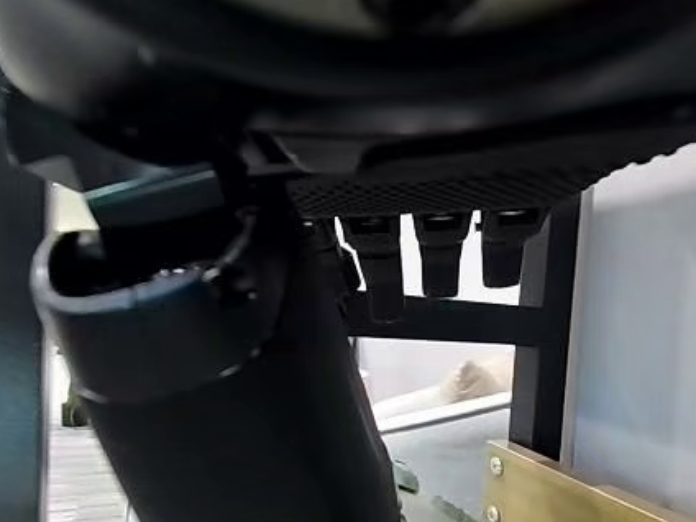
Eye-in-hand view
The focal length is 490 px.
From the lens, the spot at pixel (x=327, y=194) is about eight centimetres away.
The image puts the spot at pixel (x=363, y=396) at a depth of seven centimetres.
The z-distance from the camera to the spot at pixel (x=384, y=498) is seven centimetres.
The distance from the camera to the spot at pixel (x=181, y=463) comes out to six centimetres.
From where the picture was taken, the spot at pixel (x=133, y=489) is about seven centimetres away.
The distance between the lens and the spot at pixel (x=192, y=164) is six centimetres.
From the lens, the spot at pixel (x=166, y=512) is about seven centimetres away.
